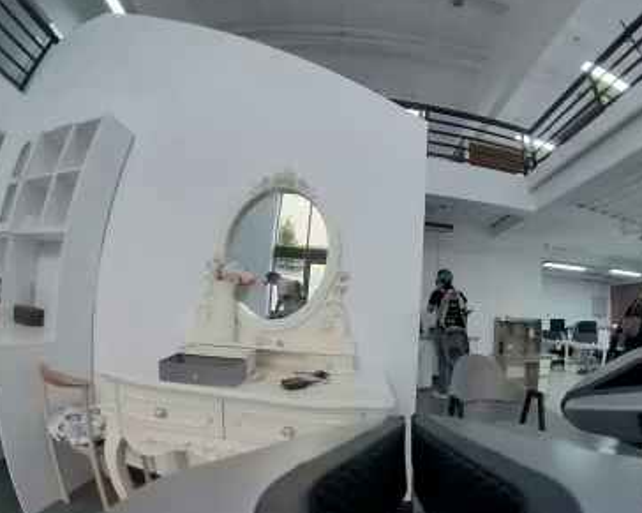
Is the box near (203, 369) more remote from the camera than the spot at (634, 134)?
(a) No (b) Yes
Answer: a
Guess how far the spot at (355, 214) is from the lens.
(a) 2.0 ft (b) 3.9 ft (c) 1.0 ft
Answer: b
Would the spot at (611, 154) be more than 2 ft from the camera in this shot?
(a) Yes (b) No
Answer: a
